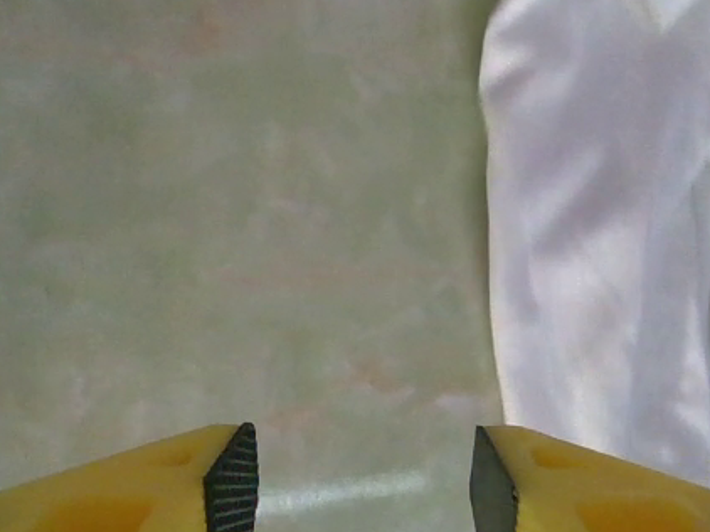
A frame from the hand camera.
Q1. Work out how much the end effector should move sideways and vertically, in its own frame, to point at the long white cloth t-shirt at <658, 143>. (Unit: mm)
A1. 107 to the right and 24 down

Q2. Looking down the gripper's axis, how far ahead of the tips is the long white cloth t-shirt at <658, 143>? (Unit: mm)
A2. 156

